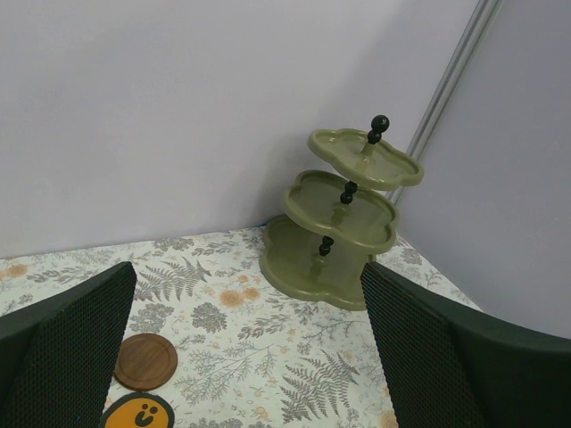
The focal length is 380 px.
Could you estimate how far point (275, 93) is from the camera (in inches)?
26.82

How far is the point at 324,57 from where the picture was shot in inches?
27.21

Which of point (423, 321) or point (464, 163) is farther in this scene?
point (464, 163)

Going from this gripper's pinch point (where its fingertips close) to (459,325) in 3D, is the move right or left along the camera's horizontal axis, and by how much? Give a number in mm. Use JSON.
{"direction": "right", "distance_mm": 52}

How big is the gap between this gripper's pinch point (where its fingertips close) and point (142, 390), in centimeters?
43.6

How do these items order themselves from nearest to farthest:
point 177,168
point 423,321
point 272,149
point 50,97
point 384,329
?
point 423,321, point 384,329, point 50,97, point 177,168, point 272,149

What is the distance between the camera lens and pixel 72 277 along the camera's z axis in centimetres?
60.4

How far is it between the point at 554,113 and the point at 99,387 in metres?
0.88

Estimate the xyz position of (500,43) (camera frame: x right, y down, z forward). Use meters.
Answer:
(0.431, -0.345, 0.808)

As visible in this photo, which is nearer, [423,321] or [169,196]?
[423,321]

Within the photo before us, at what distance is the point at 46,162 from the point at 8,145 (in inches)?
2.13

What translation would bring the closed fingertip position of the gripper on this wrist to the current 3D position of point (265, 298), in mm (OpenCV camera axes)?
(-23, 130, 536)

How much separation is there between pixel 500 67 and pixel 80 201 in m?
0.85

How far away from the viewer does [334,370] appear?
599mm

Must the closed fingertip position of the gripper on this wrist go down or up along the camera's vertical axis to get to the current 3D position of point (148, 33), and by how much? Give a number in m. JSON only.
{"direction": "up", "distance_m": 0.269}

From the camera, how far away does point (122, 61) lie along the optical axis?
0.52 meters

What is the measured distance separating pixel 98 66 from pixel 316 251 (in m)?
0.53

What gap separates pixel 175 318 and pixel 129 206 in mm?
218

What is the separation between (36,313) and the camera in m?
0.09

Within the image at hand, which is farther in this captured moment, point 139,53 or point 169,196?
point 169,196

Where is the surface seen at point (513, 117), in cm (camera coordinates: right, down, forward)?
(45.5, -19.4, 80.3)

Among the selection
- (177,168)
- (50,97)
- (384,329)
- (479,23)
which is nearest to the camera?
(384,329)

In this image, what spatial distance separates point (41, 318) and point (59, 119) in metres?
0.53

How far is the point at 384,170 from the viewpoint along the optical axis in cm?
64.4

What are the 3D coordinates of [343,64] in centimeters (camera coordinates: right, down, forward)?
(10.7, -27.7, 72.2)

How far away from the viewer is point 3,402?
65mm

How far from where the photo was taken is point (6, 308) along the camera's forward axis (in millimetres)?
525
